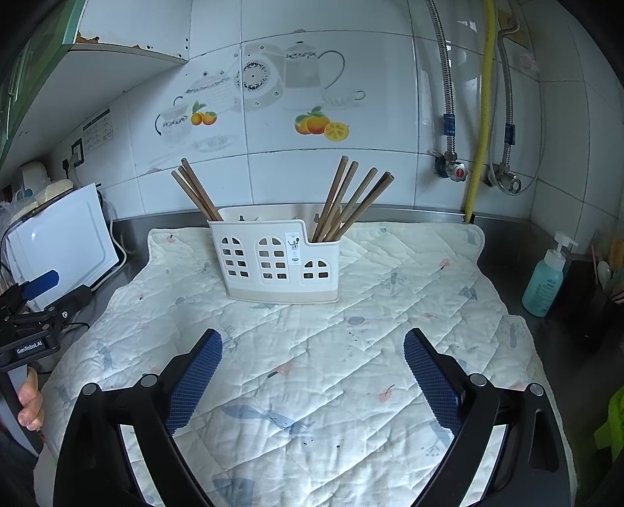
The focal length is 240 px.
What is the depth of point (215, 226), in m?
0.329
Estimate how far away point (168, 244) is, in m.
0.516
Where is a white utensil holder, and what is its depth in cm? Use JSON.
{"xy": [269, 261], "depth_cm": 34.7}
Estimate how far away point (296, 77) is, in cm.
34.3
